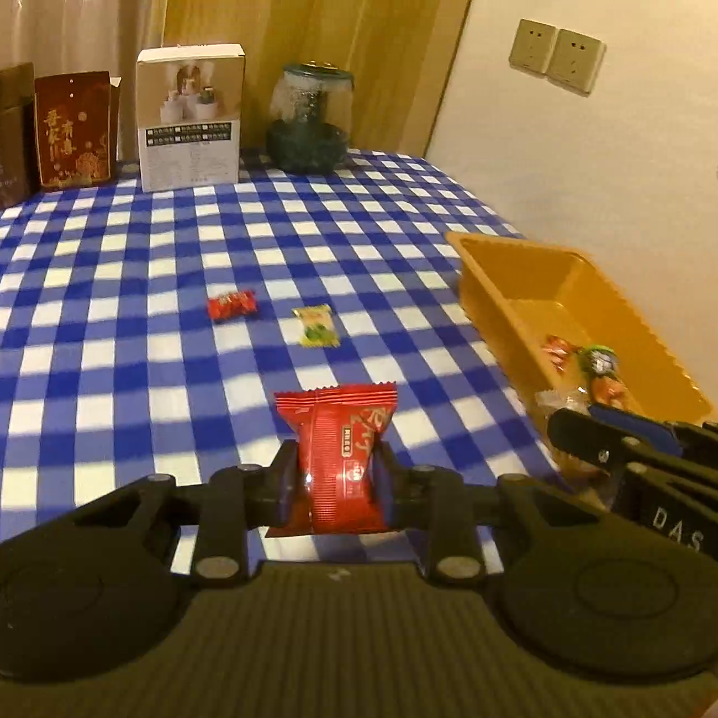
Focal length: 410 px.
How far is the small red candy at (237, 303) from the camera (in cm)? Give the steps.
Real span ≈ 4.2 cm
Edge pixels: (207, 312), (256, 299)
Span in pixels = √((256 − 207)² + (312 − 299)²) = 51 px
Depth = focal length × real span / span in pixels = 410 × 4.2 / 51 = 33.8 cm
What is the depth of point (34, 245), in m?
0.36
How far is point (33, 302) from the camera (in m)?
0.30
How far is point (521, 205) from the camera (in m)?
0.57
